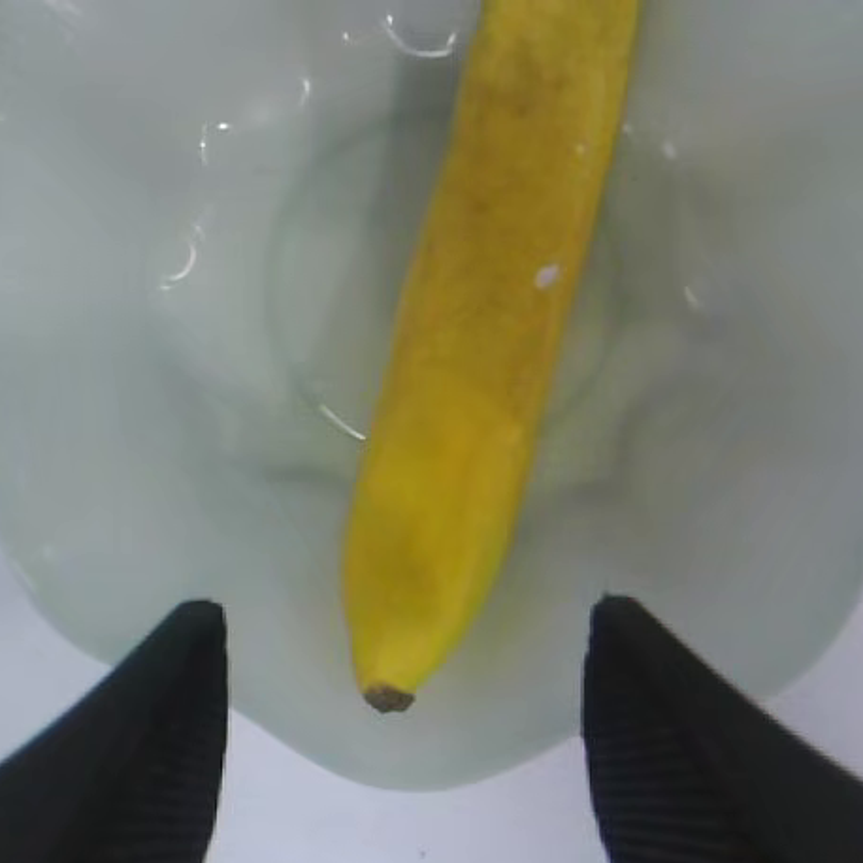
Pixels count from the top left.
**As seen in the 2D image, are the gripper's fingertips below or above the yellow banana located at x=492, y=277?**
below

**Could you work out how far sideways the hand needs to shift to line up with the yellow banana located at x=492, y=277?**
19 millimeters right

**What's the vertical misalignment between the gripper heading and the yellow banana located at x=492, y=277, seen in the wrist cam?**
32 millimeters up

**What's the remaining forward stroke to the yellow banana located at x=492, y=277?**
86 millimeters

